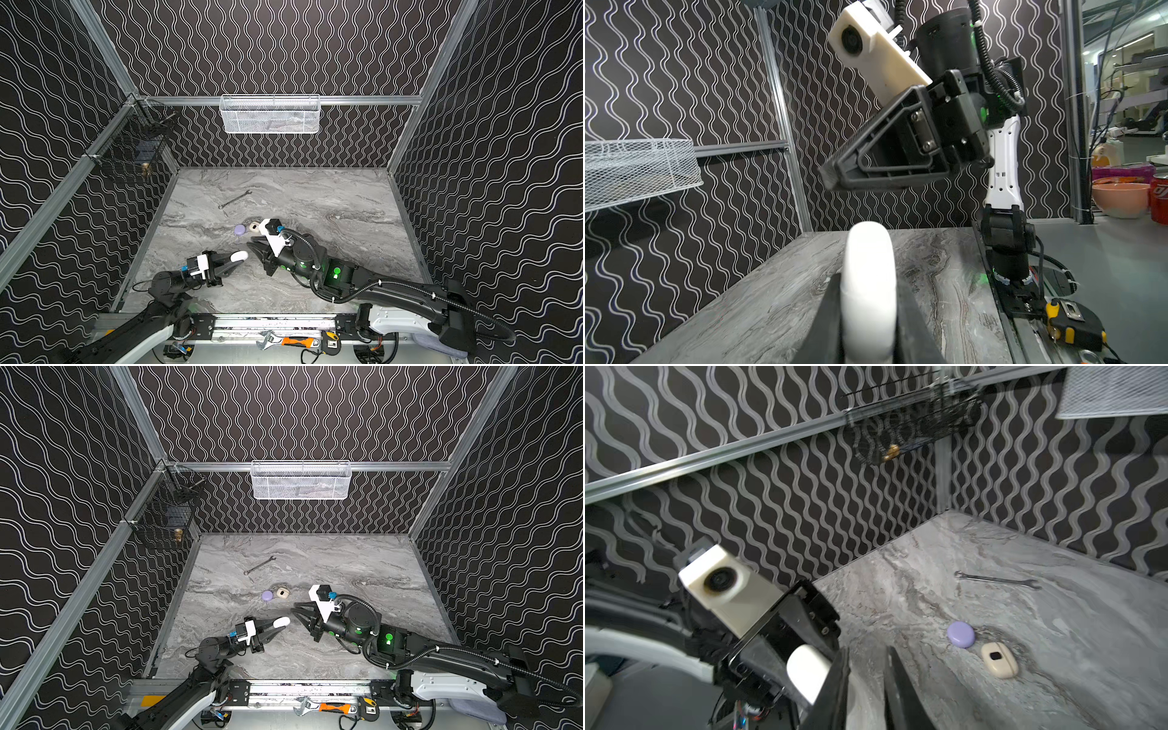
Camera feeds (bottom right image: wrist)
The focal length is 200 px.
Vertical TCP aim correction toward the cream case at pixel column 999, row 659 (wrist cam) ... down
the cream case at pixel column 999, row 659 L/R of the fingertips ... right
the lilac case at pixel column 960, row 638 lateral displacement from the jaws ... right: 7.2 inches
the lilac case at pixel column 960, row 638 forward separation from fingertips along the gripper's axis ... 8.1 inches
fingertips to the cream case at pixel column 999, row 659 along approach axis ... 6.2 inches
